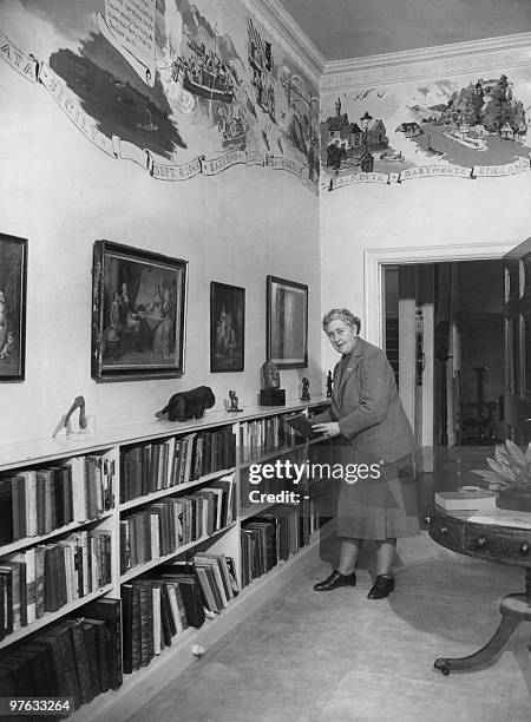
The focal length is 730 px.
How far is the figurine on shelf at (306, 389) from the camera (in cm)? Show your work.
Opposite edges: (306, 377), (305, 401)
Physical size ≈ 20.8 cm
Size in the image = √((306 − 305)² + (401 − 377)²) = 24 px
Distance = focal length × physical size / size in the image = 730 × 20.8 / 24 = 632.7 cm
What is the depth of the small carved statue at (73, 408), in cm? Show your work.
Opposite edges: (80, 395), (80, 428)
Physical size ≈ 16.0 cm
Size in the image = 428 − 395 = 33 px
Distance = focal length × physical size / size in the image = 730 × 16.0 / 33 = 353.9 cm
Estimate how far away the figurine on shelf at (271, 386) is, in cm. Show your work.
Opposite edges: (271, 362), (271, 406)
Physical size ≈ 34.1 cm
Size in the image = 406 − 362 = 44 px
Distance = focal length × physical size / size in the image = 730 × 34.1 / 44 = 565.8 cm
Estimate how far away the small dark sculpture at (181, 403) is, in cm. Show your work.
Opposite edges: (155, 415), (215, 398)
Physical size ≈ 36.4 cm
Size in the image = √((215 − 155)² + (415 − 398)²) = 62 px
Distance = focal length × physical size / size in the image = 730 × 36.4 / 62 = 428.6 cm
